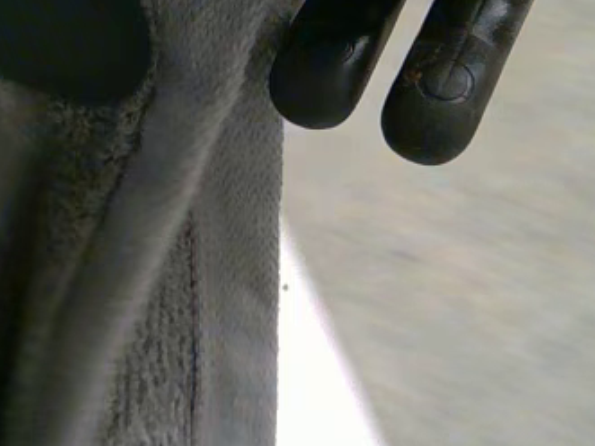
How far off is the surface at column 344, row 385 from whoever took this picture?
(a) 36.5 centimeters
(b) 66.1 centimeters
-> b
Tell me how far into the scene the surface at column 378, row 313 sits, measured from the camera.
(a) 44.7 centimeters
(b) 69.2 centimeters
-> b
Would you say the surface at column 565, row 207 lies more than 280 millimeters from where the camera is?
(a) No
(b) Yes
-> b
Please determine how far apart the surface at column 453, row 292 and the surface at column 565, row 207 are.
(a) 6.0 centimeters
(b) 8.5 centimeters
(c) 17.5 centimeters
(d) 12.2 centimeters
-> d
